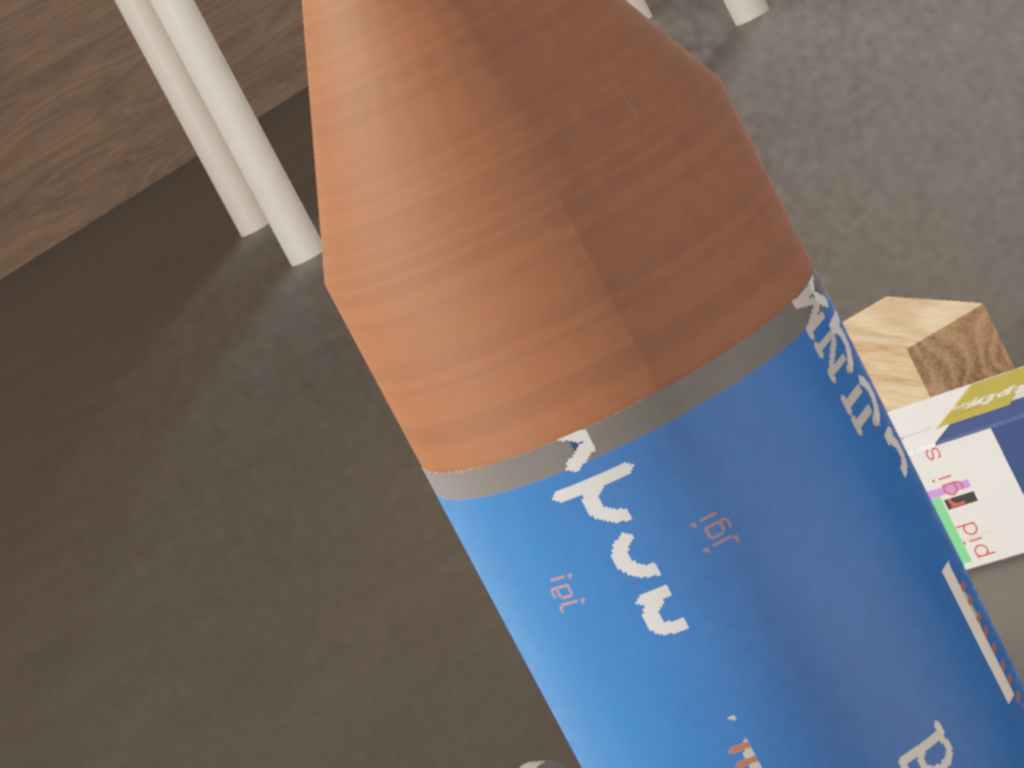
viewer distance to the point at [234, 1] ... 153.6 in.
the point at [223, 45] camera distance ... 152.0 in.
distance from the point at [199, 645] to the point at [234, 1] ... 109.6 in.
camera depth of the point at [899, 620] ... 19.6 in.
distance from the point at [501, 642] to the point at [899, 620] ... 19.3 in.
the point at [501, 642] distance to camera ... 38.6 in.
